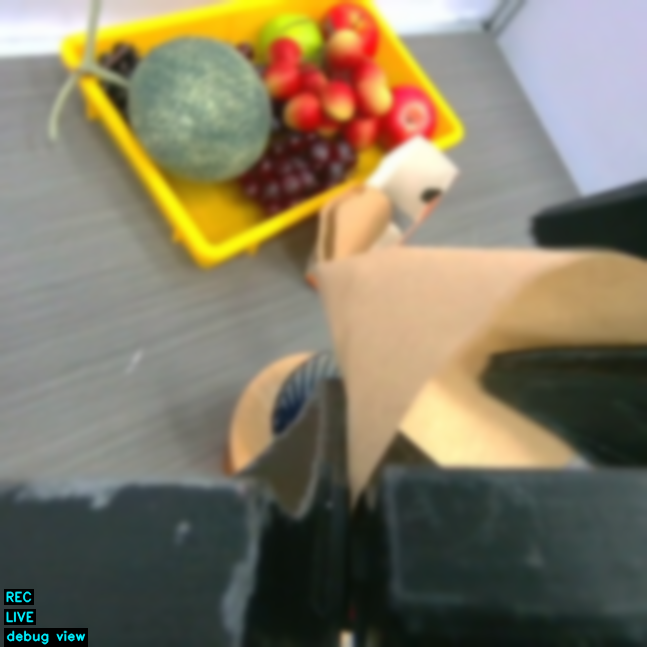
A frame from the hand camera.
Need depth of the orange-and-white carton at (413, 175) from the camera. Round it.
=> Around 55 centimetres
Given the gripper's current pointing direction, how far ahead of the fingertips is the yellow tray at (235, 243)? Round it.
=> Around 28 centimetres
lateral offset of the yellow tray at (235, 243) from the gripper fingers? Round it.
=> Left 10 centimetres
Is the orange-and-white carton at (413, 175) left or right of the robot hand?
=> Right
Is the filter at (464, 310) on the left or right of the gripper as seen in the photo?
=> Right
